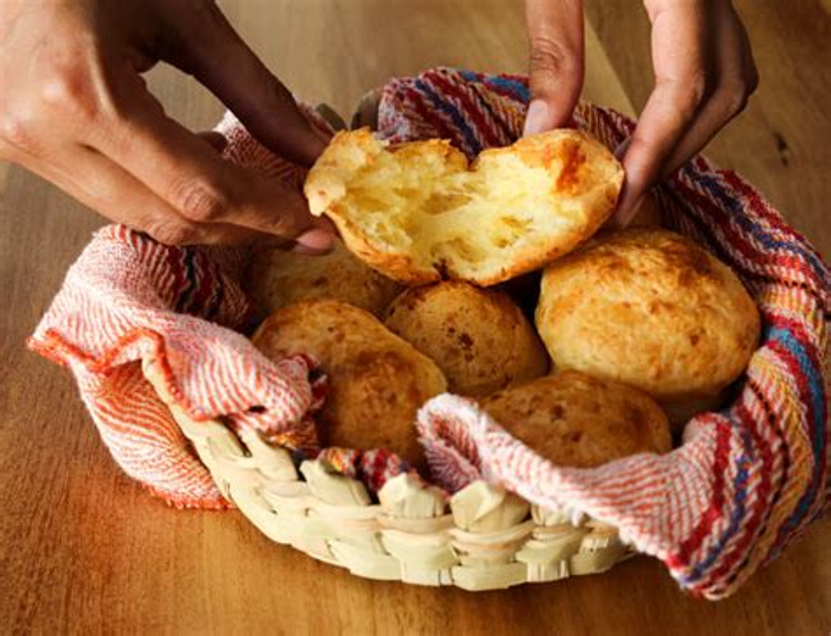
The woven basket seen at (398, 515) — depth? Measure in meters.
0.502
